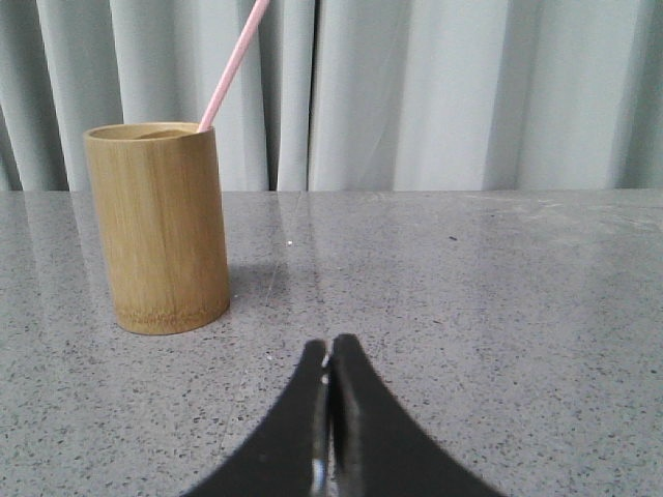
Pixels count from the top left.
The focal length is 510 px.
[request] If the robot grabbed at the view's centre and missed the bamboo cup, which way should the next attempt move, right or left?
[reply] Left.
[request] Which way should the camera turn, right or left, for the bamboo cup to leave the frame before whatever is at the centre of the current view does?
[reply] Right.
